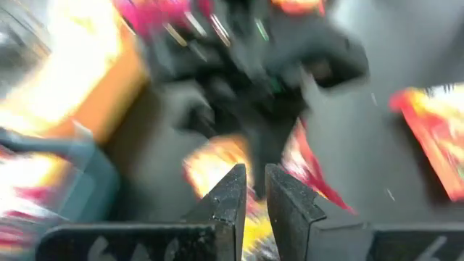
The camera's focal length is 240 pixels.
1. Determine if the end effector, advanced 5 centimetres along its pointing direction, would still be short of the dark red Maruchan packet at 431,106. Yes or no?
yes
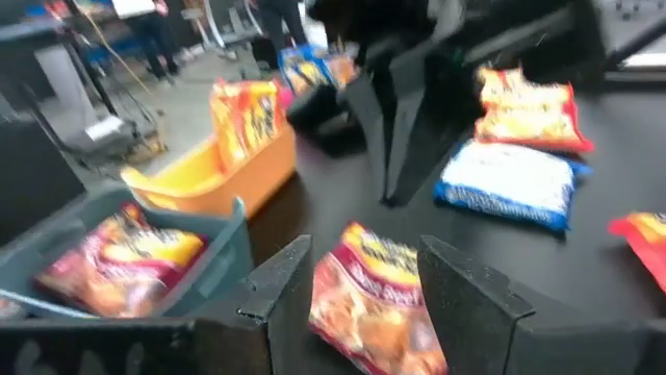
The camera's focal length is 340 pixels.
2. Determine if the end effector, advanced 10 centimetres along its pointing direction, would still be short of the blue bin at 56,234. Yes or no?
yes
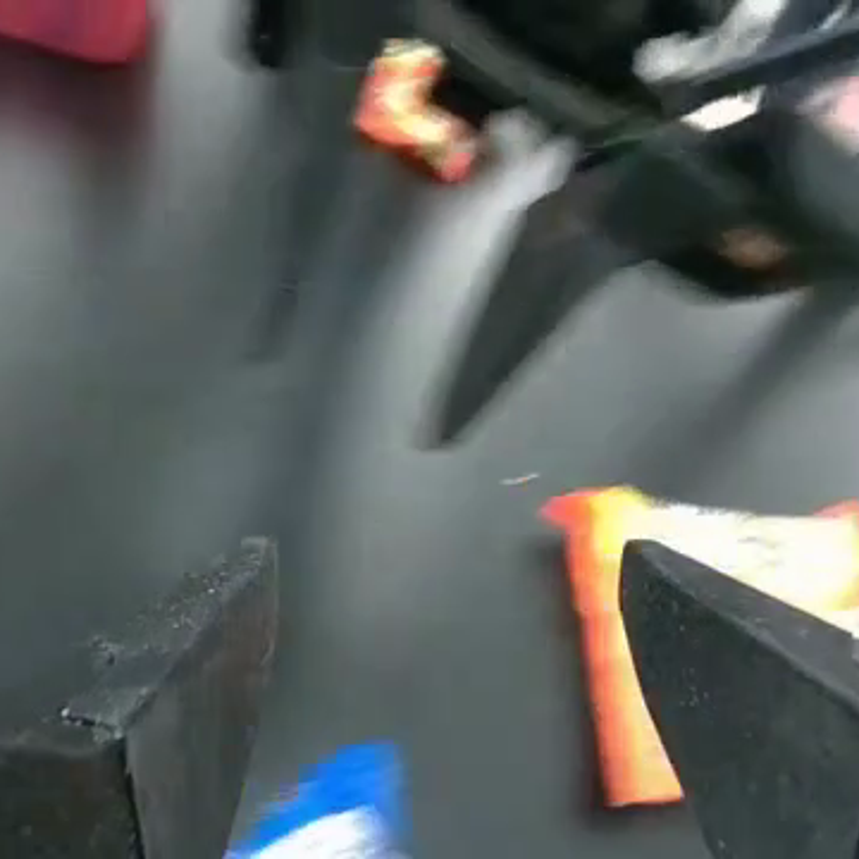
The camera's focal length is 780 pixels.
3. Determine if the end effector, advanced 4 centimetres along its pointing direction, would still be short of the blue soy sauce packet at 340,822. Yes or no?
yes
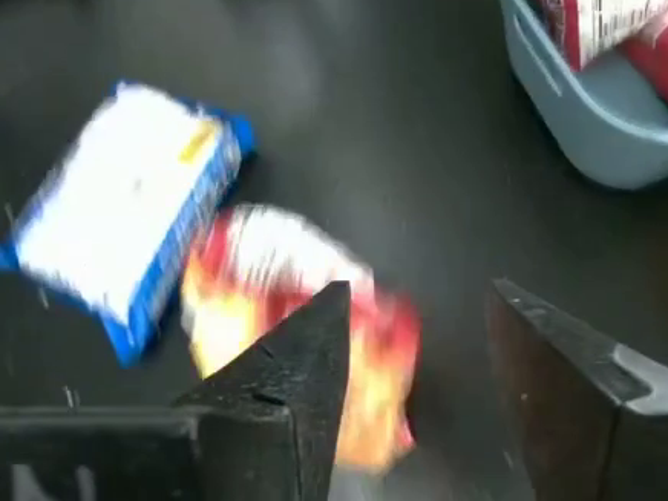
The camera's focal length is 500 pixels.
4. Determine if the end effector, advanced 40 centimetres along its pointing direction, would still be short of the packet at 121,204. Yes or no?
no
